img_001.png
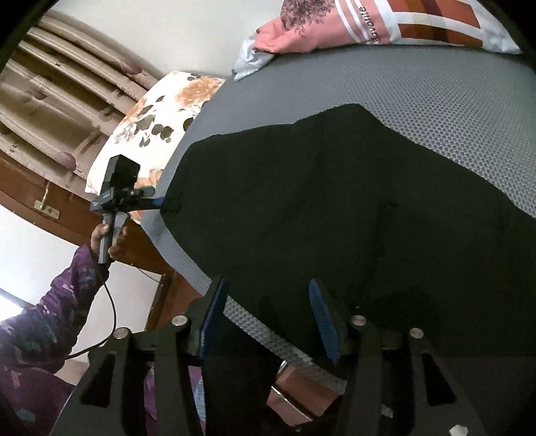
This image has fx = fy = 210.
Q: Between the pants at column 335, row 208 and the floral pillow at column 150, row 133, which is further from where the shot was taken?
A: the floral pillow
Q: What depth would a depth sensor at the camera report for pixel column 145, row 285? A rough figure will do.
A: approximately 117 centimeters
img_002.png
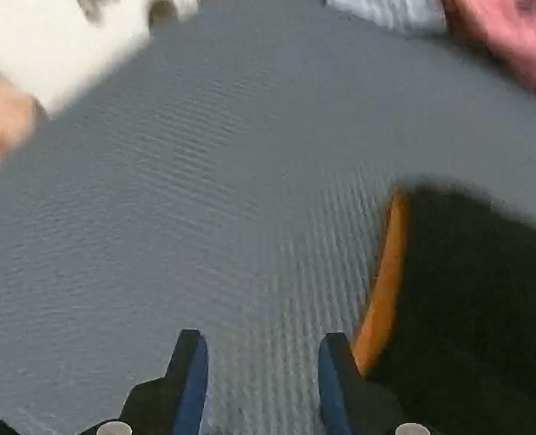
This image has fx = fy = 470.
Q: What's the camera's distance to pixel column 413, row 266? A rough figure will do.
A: approximately 25 centimeters
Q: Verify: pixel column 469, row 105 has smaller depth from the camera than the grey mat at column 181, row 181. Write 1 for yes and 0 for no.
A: 0
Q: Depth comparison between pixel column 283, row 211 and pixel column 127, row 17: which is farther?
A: pixel column 127, row 17
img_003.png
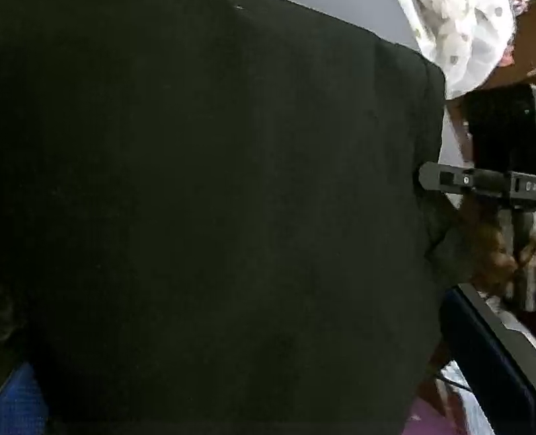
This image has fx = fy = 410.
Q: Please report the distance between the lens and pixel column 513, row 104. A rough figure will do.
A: approximately 31 centimeters
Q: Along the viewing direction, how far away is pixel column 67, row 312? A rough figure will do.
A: approximately 10 centimeters
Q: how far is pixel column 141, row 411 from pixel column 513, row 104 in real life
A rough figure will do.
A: approximately 36 centimeters
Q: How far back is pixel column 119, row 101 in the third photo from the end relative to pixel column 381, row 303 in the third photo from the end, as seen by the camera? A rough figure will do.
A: approximately 53 centimeters
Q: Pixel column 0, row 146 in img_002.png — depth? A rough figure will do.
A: approximately 27 centimeters
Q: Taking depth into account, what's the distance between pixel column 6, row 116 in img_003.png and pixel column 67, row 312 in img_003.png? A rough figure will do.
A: approximately 5 centimeters
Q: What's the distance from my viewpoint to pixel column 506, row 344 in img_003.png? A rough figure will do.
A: approximately 8 centimeters
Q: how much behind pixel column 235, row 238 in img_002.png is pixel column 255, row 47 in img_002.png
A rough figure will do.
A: approximately 15 centimeters
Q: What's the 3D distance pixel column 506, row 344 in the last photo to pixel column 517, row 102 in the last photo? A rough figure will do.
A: approximately 30 centimeters
